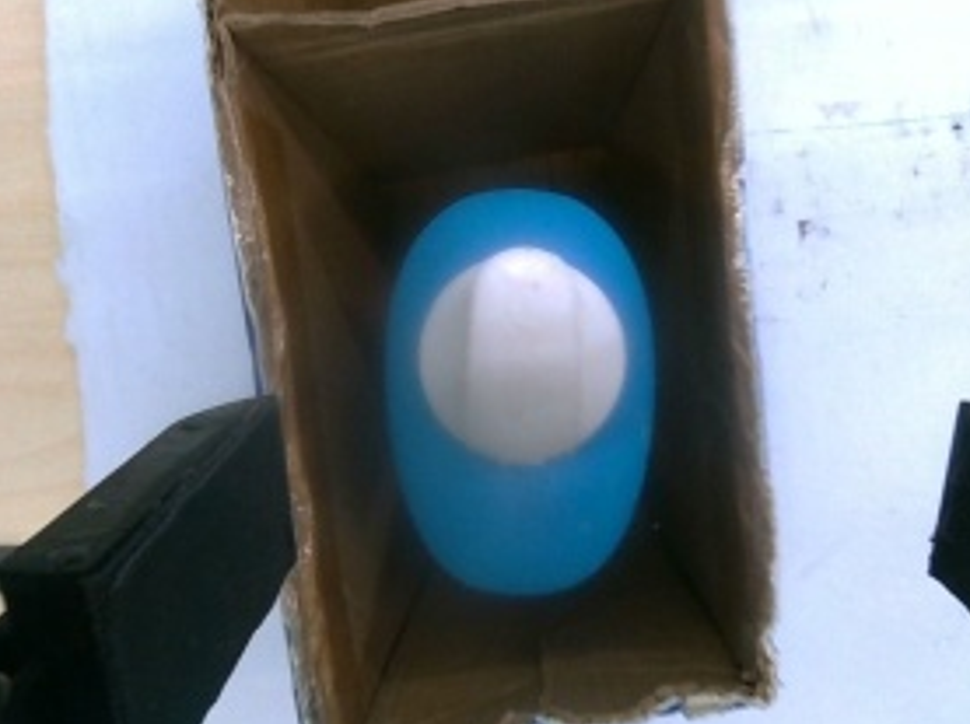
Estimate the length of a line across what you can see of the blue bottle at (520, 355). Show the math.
Actual span ≈ 7.9 cm
Edges: (520, 190), (520, 592)
Span in pixels = 592 − 190 = 402 px
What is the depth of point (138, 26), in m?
0.301
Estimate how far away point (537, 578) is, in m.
0.151
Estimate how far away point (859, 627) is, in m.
0.316
